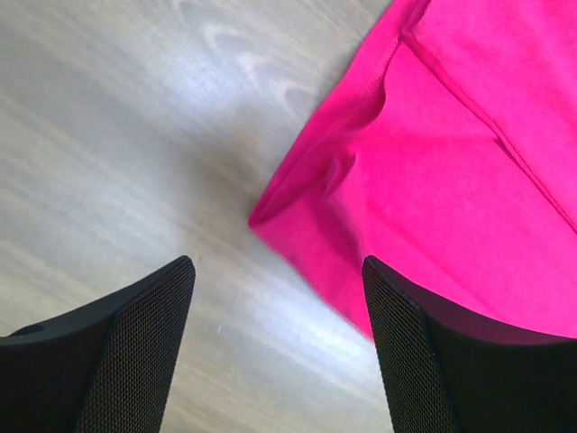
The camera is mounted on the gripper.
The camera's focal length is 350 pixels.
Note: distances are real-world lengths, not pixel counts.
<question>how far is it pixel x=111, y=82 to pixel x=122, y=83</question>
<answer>It comes to 0.5 cm.</answer>
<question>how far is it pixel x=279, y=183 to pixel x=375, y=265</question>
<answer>It comes to 8.9 cm.</answer>
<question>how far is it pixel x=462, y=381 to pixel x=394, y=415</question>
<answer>It comes to 5.2 cm.</answer>
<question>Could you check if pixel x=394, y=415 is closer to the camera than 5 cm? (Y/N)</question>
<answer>N</answer>
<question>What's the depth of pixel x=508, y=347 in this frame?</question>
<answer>I'd estimate 5.1 cm.</answer>
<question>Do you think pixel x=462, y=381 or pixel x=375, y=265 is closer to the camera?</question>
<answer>It's pixel x=462, y=381.</answer>
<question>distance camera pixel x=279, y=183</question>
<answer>20.2 cm from the camera.</answer>
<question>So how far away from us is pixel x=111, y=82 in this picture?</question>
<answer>Depth: 17.7 cm.</answer>
